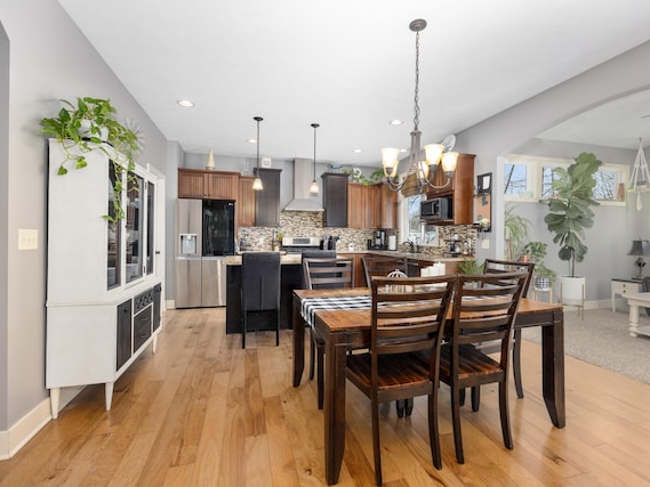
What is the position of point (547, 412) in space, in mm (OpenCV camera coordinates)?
(1471, 1115, 2151)

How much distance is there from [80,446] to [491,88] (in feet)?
14.0

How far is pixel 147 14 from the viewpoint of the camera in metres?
2.29

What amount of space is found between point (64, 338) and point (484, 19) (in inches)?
135

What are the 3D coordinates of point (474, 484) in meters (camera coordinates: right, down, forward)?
(0.70, 1.13, 1.53)

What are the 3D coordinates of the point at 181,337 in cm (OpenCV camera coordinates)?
(-164, 107, 383)

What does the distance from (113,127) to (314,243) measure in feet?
15.1

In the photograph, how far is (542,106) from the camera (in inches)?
133

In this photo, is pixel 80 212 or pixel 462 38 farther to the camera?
pixel 462 38

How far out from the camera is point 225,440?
1896 millimetres

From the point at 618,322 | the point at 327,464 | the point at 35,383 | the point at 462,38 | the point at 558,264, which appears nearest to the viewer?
the point at 327,464

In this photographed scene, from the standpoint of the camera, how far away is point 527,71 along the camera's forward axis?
293cm

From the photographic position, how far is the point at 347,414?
7.18 ft

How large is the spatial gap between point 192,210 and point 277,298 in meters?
2.52

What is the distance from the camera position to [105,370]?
216 centimetres

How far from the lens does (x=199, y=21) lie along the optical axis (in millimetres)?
2360

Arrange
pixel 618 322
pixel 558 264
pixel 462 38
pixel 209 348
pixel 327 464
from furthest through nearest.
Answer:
pixel 558 264, pixel 618 322, pixel 209 348, pixel 462 38, pixel 327 464

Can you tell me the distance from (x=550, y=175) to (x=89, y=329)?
6.21m

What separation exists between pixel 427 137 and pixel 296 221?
296 cm

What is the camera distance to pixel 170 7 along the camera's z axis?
2219 mm

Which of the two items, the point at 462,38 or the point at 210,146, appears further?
the point at 210,146

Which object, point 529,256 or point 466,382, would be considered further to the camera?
point 529,256

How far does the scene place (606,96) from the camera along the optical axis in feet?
9.19
